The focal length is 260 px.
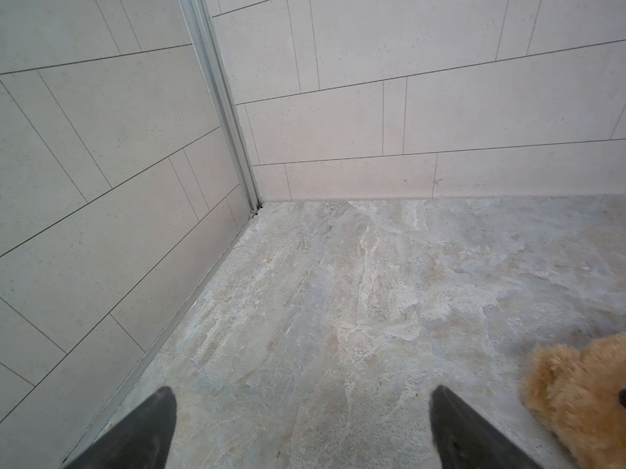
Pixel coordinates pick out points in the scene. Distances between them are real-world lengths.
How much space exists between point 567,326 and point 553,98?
0.329 m

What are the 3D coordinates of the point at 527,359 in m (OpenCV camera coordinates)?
(0.211, 0.116, 0.262)

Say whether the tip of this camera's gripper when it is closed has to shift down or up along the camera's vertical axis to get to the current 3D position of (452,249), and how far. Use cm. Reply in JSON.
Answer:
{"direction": "up", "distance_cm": 3.4}

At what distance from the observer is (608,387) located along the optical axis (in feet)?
0.607

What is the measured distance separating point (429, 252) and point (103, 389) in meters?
0.489

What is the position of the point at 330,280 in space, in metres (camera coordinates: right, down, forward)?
(0.024, 0.065, 0.384)

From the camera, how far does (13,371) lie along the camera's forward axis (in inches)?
9.76

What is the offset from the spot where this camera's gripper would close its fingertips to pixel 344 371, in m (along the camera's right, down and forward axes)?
(0.038, 0.082, 0.184)

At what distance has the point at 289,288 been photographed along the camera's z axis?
15.14 inches

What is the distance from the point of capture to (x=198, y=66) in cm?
48.9

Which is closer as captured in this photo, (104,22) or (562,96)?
(104,22)

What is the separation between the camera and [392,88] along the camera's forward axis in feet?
1.539

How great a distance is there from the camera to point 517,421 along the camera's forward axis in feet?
0.735

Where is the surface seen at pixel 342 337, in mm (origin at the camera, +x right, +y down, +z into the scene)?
(34, 115, 308)

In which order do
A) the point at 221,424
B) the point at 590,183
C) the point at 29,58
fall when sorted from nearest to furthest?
the point at 221,424 → the point at 29,58 → the point at 590,183

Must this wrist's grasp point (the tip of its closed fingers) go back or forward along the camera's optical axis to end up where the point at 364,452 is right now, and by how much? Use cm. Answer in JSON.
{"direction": "forward", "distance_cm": 12.6}

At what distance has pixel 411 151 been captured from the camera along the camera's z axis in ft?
1.687

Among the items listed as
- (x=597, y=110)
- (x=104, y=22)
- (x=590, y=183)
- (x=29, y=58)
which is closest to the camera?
(x=29, y=58)

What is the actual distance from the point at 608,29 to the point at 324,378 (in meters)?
0.551

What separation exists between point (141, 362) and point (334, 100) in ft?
1.704

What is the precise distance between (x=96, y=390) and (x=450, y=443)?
423 millimetres

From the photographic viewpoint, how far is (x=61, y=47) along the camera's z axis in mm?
302

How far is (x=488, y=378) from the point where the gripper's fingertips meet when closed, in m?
0.248

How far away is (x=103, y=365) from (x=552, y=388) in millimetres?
486

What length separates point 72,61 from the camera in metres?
0.311

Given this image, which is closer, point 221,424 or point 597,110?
point 221,424
